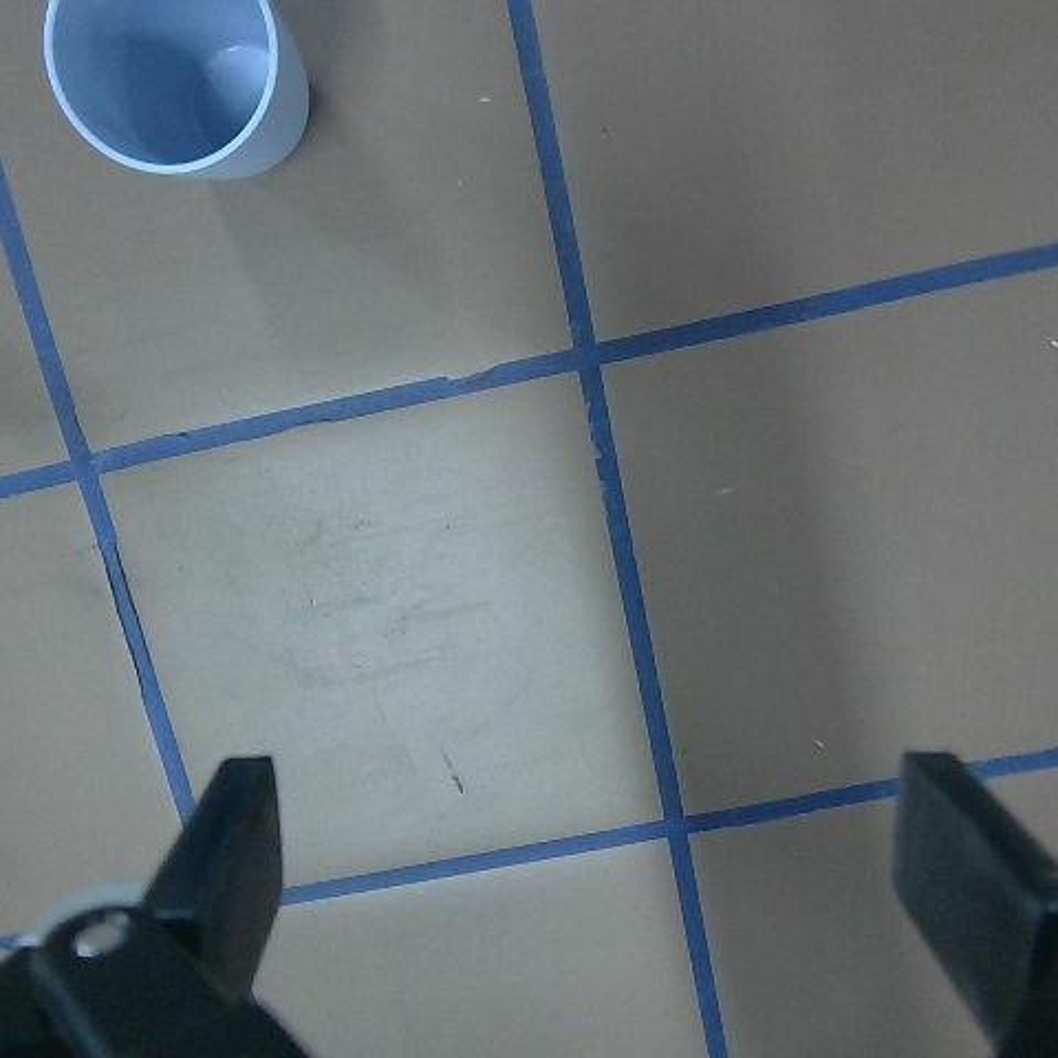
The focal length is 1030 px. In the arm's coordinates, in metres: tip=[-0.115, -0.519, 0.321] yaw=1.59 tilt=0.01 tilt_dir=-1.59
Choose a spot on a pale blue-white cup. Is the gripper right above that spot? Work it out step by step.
Pale blue-white cup: at (177, 87)
Going straight down, the gripper lands at: (561, 466)
Error right in the picture ≈ -0.159 m
Error up in the picture ≈ 0.165 m
Picture right, in the arm's axes = (cos(yaw), sin(yaw)) = (cos(1.59), sin(1.59)) = (-0.019, 1.000)
Picture up, in the arm's axes = (-sin(yaw), cos(yaw)) = (-1.000, -0.019)
Move = error right * picture right + error up * picture up = -0.159 * (-0.019, 1.000) + 0.165 * (-1.000, -0.019) = (-0.162, -0.162) m
Target = tip + move = (-0.115, -0.519) + (-0.162, -0.162) = (-0.277, -0.681) m
Distance to move = sqrt((-0.162)^2 + (-0.162)^2) = 0.229 m
Lined up (within 0.02 m)? 0.229 >= 0.02, so no
